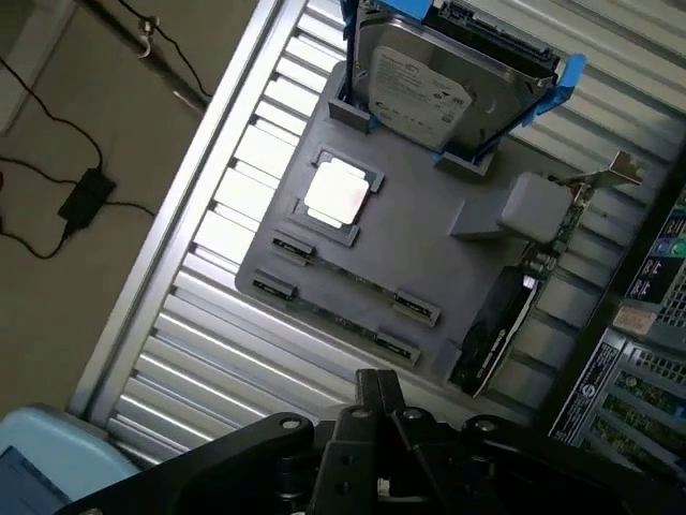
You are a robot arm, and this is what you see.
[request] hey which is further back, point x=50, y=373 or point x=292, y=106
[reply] Point x=50, y=373
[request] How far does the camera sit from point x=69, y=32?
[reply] 118.7 cm
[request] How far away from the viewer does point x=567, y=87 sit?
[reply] 18.4 cm
